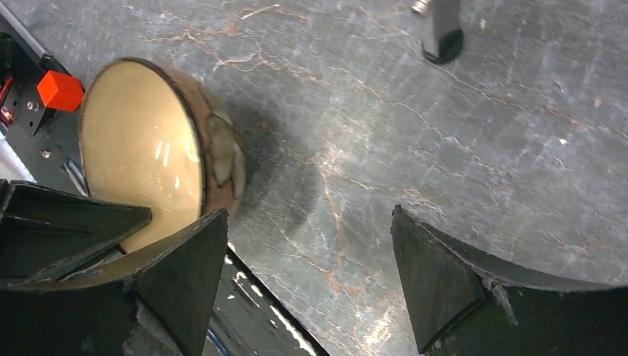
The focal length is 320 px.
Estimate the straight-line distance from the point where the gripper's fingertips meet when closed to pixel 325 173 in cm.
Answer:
7.6

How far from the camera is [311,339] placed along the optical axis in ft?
0.740

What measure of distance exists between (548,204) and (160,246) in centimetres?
18.9

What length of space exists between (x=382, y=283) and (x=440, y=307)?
0.118 metres

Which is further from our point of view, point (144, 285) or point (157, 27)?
point (157, 27)

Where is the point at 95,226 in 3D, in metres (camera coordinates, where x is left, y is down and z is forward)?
(0.145, 0.032, 0.212)

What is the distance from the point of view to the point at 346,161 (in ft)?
0.708

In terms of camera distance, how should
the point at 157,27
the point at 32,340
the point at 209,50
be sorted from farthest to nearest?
the point at 157,27
the point at 209,50
the point at 32,340

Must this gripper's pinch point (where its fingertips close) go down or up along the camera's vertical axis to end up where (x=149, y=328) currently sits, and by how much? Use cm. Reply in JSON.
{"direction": "down", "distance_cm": 1.9}

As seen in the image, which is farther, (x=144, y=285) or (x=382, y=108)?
(x=382, y=108)

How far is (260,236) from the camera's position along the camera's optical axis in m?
0.241

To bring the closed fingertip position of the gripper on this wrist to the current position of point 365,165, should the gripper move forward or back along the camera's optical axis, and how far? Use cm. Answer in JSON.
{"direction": "forward", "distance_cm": 6.1}

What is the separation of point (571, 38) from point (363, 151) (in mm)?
125

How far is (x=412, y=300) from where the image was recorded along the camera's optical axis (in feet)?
0.387

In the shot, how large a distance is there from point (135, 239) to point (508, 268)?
0.233 metres

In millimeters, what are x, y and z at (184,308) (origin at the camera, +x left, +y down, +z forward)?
(39, 40, 97)

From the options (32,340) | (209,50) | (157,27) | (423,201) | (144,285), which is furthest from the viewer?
(157,27)

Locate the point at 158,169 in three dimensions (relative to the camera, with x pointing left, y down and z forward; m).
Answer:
(0.118, -0.007, 0.245)

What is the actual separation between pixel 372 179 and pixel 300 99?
0.078 meters

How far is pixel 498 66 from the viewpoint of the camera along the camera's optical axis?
18.1cm

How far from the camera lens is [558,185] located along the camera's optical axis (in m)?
0.170

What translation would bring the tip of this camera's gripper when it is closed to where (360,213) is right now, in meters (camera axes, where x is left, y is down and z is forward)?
(-0.033, 0.006, 0.062)

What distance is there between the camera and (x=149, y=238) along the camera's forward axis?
9.12 inches

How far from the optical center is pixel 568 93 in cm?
16.8

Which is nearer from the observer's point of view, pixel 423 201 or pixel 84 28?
pixel 423 201

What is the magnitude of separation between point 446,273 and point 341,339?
153mm

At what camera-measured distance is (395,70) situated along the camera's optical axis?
20.4cm
